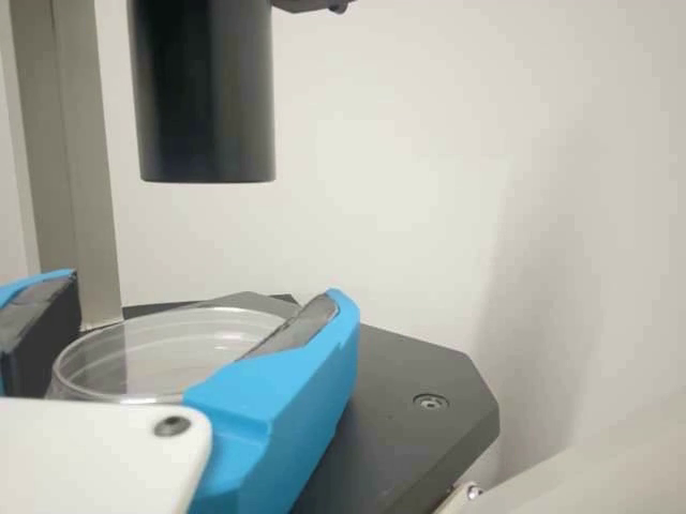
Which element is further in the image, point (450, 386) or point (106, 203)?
point (106, 203)

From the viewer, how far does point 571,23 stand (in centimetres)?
42.6

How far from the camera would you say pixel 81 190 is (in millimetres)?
247

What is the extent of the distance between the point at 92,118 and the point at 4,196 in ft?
2.31

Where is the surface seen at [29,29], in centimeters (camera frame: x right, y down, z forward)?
(-14.6, -10.5, 21.9)

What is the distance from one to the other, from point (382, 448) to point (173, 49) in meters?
0.13

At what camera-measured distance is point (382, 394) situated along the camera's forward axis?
0.17m

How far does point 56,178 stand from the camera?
0.24 meters

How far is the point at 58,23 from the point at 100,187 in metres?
0.08

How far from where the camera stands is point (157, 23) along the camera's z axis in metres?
0.14

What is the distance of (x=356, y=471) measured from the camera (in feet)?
0.42

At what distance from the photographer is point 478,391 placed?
0.546ft

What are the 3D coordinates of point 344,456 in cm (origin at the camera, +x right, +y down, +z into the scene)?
(0.0, 5.8, 13.5)

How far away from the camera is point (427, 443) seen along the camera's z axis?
140 millimetres

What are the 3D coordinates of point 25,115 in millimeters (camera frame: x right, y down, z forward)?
(-151, -67, 224)

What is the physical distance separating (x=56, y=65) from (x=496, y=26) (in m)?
0.38

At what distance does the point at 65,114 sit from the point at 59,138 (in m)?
0.01

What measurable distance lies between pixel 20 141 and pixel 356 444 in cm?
21.5

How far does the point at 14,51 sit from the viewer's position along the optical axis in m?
0.22

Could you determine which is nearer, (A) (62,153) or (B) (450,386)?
(B) (450,386)
